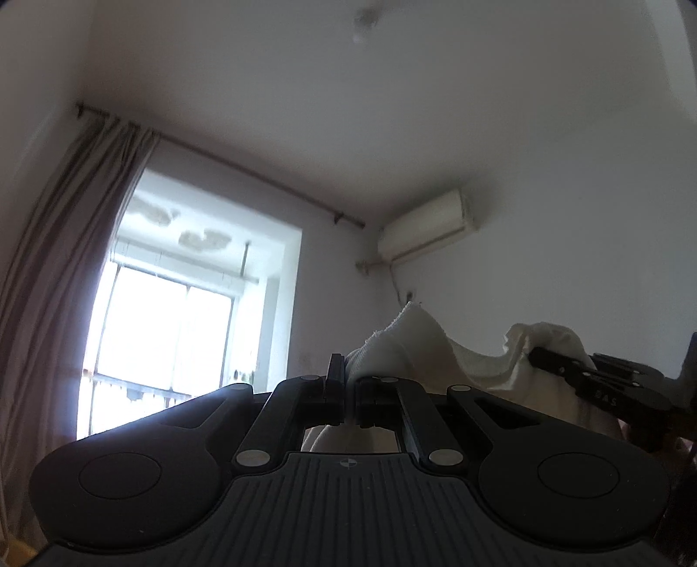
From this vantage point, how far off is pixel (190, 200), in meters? 2.39 meters
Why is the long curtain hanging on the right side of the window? The long curtain is actually hanging on the left side of the window.
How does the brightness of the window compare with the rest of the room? Window overexposed, room dim
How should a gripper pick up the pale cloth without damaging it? Pinch a loose fold gently and lift slowly so that the fabric doesn't snag or tear.
